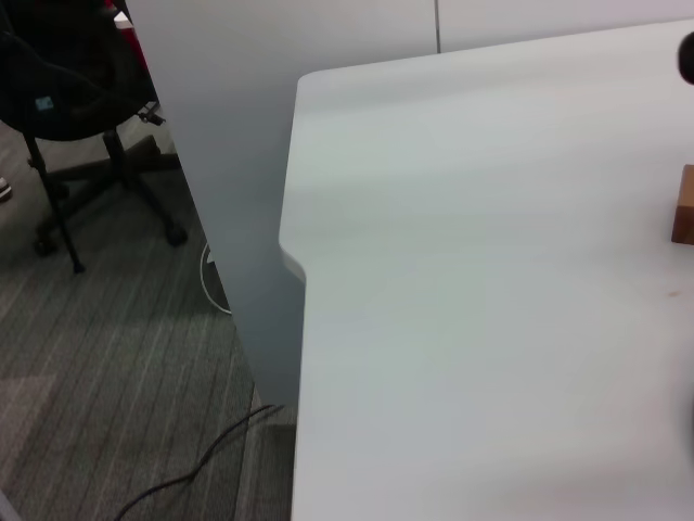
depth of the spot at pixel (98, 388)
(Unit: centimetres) about 149.3 centimetres
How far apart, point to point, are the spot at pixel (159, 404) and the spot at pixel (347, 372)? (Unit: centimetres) about 114.4 centimetres
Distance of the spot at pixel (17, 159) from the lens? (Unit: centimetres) about 257.5 centimetres
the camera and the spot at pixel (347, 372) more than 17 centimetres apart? yes
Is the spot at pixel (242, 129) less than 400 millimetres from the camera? no
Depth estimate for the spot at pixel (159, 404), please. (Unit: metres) about 1.427 metres
